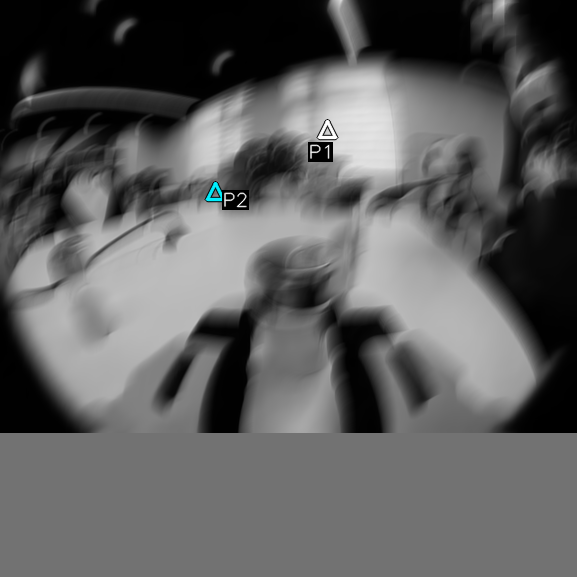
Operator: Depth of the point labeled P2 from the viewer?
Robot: Around 306.2 centimeters.
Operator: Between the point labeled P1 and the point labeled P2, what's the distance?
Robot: Around 207.5 centimeters.
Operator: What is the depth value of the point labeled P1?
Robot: Around 232.1 centimeters.
